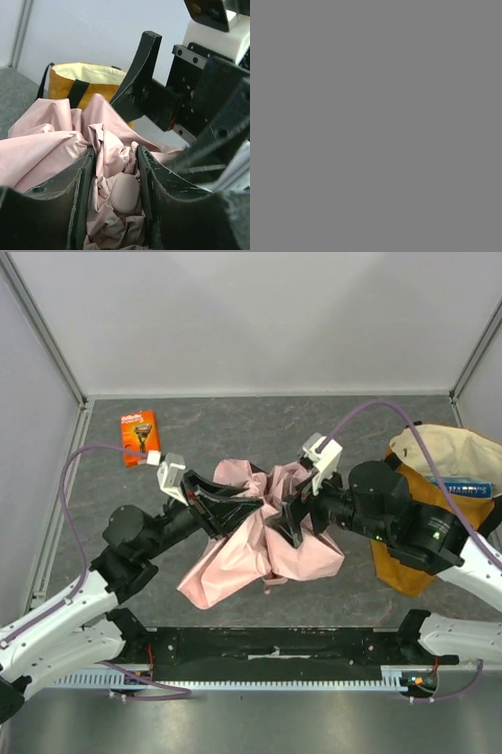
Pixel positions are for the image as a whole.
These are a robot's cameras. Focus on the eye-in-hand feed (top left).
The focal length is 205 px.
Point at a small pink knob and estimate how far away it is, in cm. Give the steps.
Location: (126, 194)
Endpoints: (120, 212), (130, 174)
Size in the image = sqrt((130 - 120)^2 + (212 - 174)^2) = 39 px
Actual size: about 2.3 cm
Distance = focal length * actual size / size in the image = 205 * 2.3 / 39 = 12.1 cm
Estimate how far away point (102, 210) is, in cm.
10.8
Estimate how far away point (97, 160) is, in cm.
12.7
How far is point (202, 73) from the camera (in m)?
0.18
